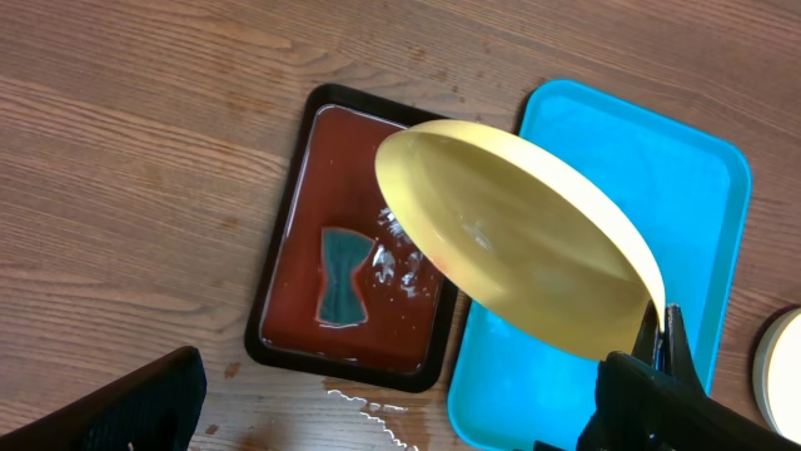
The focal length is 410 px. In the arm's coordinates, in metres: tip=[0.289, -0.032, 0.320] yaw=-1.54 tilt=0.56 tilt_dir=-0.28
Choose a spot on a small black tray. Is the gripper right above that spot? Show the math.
Small black tray: at (332, 94)
Spot straight below the gripper: (340, 283)
Gap right in the image ≈ -0.013 m
Gap up in the image ≈ 0.190 m
Image right, in the arm's axes = (cos(yaw), sin(yaw)) = (cos(-1.54), sin(-1.54)) = (0.031, -1.000)
Image up, in the arm's axes = (-sin(yaw), cos(yaw)) = (1.000, 0.031)
Move = gap right × image right + gap up × image up = -0.013 × (0.031, -1.000) + 0.190 × (1.000, 0.031) = (0.190, 0.019) m
Goal = tip + move = (0.289, -0.032) + (0.190, 0.019) = (0.479, -0.013) m
Length of the move = √(0.190² + 0.019²) = 0.191 m
Lined up (within 0.02 m)? 0.191 ≥ 0.02, so no
